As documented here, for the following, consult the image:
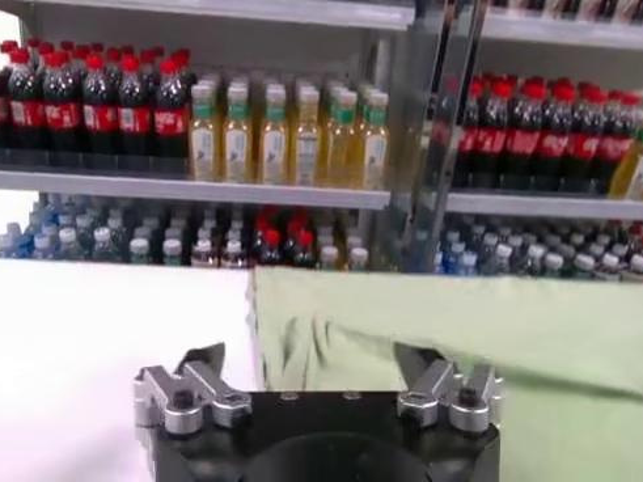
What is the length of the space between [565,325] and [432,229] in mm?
485

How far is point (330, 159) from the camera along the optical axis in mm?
941

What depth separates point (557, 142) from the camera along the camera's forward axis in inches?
38.84

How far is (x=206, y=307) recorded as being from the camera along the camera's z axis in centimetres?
35.7

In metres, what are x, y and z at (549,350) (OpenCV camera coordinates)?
(0.183, 0.088, 0.358)

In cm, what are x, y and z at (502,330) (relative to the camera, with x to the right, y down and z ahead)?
(15.3, 7.6, 37.6)

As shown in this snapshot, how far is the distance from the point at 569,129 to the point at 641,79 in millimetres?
558

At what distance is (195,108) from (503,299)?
695mm

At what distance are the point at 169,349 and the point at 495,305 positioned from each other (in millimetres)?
294

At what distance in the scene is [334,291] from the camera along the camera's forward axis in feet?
1.316

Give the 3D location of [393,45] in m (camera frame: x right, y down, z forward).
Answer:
(0.177, -0.486, 1.086)

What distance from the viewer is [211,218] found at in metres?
1.108

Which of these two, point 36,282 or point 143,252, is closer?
point 36,282

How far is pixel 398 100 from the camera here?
91.9 centimetres

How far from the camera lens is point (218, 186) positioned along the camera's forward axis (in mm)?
899

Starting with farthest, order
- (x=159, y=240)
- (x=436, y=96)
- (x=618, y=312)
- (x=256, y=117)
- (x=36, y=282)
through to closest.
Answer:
(x=159, y=240) > (x=256, y=117) > (x=436, y=96) > (x=618, y=312) > (x=36, y=282)

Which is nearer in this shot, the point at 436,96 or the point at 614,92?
the point at 436,96

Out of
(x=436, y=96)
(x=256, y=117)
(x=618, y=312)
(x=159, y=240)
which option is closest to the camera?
(x=618, y=312)

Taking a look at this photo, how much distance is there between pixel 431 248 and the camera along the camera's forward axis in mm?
895

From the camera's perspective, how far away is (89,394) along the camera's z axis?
25.6 cm

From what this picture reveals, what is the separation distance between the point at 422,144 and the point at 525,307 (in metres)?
0.488

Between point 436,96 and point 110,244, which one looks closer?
point 436,96

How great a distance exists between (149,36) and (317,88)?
47.1 cm
